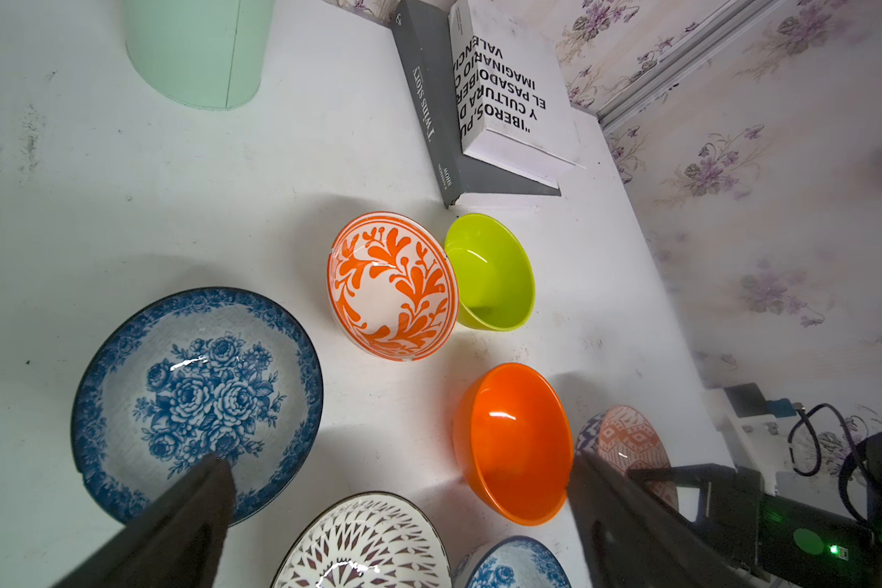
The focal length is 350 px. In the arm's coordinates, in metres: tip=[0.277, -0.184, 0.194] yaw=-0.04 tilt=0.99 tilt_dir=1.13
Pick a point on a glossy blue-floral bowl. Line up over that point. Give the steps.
Glossy blue-floral bowl: at (201, 381)
Spot straight below the gripper: (277, 451)
Gap right in the picture ≈ -0.047 m
Gap up in the picture ≈ 0.039 m
Picture right, in the arm's axes = (cos(yaw), sin(yaw)) = (cos(-0.04), sin(-0.04)) = (0.999, -0.040)
Picture up, in the arm's axes = (-sin(yaw), cos(yaw)) = (0.040, 0.999)
Move = gap right × picture right + gap up × picture up = -0.047 × (0.999, -0.040) + 0.039 × (0.040, 0.999) = (-0.045, 0.041) m
New position = tip + move = (0.277, -0.184) + (-0.045, 0.041) = (0.232, -0.143) m
Distance to move = √((-0.045)² + 0.041²) = 0.061 m
Lined up to begin with (within 0.02 m)? 0.061 ≥ 0.02, so no
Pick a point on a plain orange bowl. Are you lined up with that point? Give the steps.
Plain orange bowl: at (512, 440)
Spot straight below the gripper: (277, 451)
Gap right in the picture ≈ 0.214 m
Gap up in the picture ≈ 0.005 m
Picture right, in the arm's axes = (cos(yaw), sin(yaw)) = (cos(-0.04), sin(-0.04)) = (0.999, -0.040)
Picture up, in the arm's axes = (-sin(yaw), cos(yaw)) = (0.040, 0.999)
Move = gap right × picture right + gap up × picture up = 0.214 × (0.999, -0.040) + 0.005 × (0.040, 0.999) = (0.214, -0.004) m
New position = tip + move = (0.277, -0.184) + (0.214, -0.004) = (0.491, -0.188) m
Distance to move = √(0.214² + (-0.004)²) = 0.214 m
Lined up (within 0.02 m)? 0.214 ≥ 0.02, so no
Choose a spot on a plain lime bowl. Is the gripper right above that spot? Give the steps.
Plain lime bowl: at (488, 258)
Spot straight below the gripper: (277, 451)
Gap right in the picture ≈ 0.202 m
Gap up in the picture ≈ 0.174 m
Picture right, in the arm's axes = (cos(yaw), sin(yaw)) = (cos(-0.04), sin(-0.04)) = (0.999, -0.040)
Picture up, in the arm's axes = (-sin(yaw), cos(yaw)) = (0.040, 0.999)
Move = gap right × picture right + gap up × picture up = 0.202 × (0.999, -0.040) + 0.174 × (0.040, 0.999) = (0.209, 0.166) m
New position = tip + move = (0.277, -0.184) + (0.209, 0.166) = (0.486, -0.018) m
Distance to move = √(0.209² + 0.166²) = 0.267 m
Lined up (within 0.02 m)? 0.267 ≥ 0.02, so no
